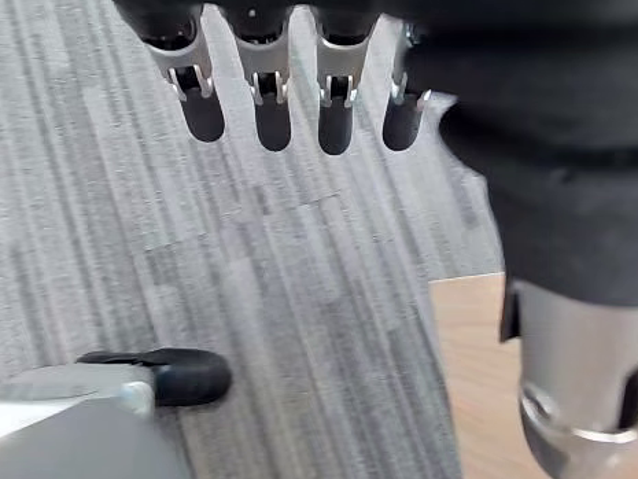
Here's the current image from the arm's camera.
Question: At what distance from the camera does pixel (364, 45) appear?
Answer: 0.128 meters

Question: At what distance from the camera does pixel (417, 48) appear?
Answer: 0.054 meters

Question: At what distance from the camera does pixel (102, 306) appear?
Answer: 0.535 meters

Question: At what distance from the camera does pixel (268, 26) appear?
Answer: 0.119 meters

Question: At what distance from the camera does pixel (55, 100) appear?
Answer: 0.558 meters

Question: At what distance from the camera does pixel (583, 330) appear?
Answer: 0.062 meters

